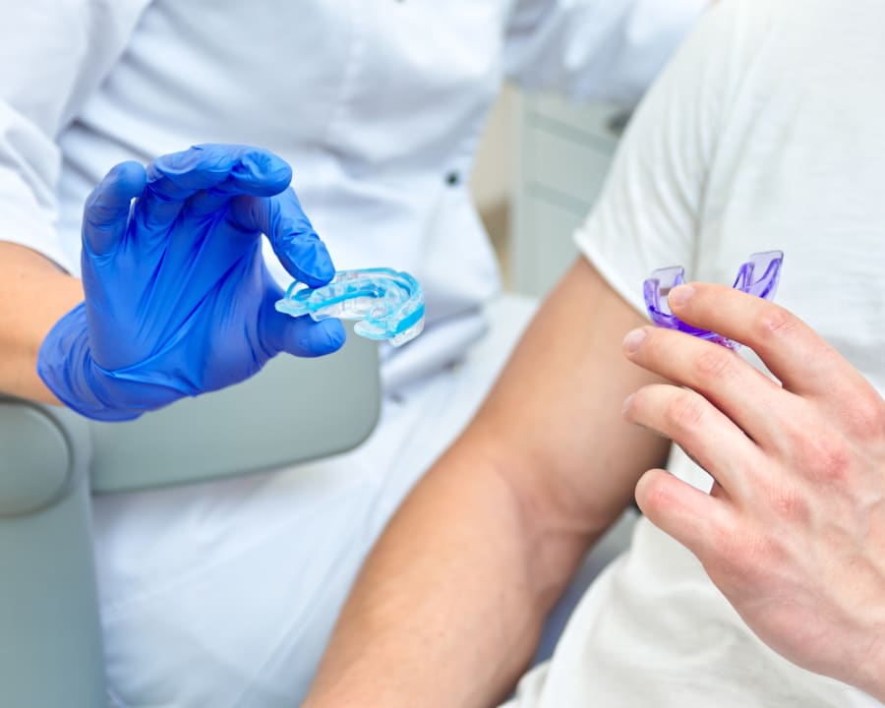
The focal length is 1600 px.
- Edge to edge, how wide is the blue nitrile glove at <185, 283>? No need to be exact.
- 11 centimeters
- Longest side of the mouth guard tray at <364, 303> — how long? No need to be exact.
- 6 centimeters
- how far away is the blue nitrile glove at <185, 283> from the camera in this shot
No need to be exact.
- 71 centimeters
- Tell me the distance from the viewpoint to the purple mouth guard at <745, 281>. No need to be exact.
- 69 centimeters
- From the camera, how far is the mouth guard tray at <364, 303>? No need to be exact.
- 68 centimeters
